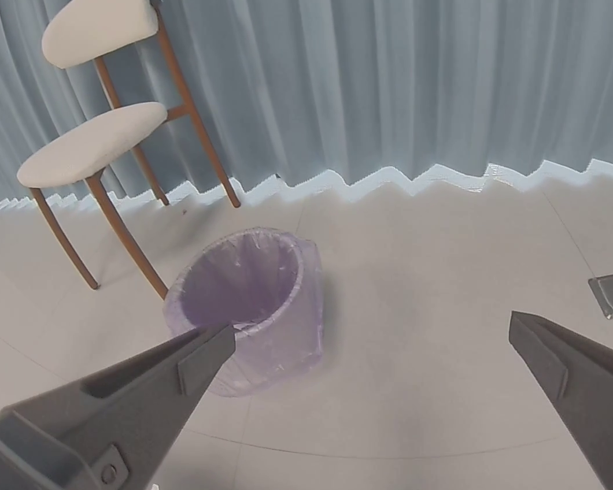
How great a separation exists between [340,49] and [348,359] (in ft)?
2.379

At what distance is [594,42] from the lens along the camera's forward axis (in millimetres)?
450

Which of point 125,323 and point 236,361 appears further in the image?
point 125,323

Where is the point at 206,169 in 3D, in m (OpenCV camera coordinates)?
(-0.379, -0.266, 1.096)

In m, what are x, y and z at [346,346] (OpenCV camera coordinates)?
(0.079, 0.216, 0.637)

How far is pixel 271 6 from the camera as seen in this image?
635 millimetres

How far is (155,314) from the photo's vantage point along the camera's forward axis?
822 mm

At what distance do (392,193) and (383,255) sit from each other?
10.43 inches

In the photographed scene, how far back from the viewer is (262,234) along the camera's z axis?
573 mm

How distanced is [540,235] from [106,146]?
3.496 feet

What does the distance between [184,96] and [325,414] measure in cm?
85.7

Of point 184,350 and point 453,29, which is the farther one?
point 453,29

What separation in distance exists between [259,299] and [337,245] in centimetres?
28.9

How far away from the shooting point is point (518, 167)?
31.63 inches

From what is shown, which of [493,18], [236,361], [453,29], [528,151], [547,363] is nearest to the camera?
[547,363]

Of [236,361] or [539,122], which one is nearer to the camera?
[236,361]

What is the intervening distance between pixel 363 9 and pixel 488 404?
0.939 metres

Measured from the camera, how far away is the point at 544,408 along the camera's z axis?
41.6cm

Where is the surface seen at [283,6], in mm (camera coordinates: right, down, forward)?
(-91, -615, 648)

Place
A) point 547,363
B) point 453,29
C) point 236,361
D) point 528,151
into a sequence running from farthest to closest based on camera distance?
point 528,151 > point 453,29 > point 236,361 > point 547,363

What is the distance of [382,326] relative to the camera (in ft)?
2.114

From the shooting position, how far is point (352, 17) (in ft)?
2.030

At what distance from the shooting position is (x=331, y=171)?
1.058 metres
